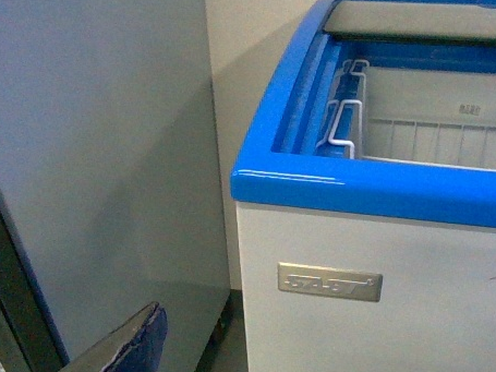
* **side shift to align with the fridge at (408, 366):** Right 75mm
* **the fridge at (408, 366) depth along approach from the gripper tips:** 159mm
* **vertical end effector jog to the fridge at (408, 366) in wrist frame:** Down 188mm
